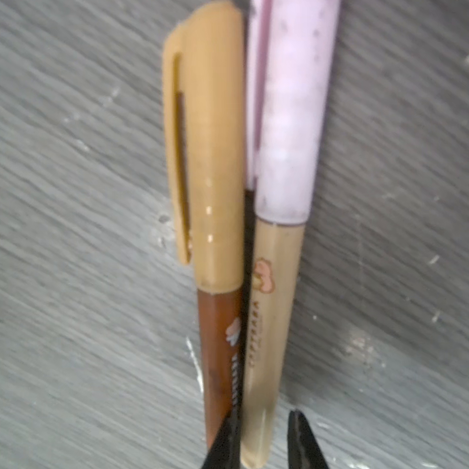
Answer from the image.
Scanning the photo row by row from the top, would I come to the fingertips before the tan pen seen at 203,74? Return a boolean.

false

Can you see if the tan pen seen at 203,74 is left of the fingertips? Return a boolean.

true

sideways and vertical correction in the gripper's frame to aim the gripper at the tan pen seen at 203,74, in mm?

14 left and 88 up

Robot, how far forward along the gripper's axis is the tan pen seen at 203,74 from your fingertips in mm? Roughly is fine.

8

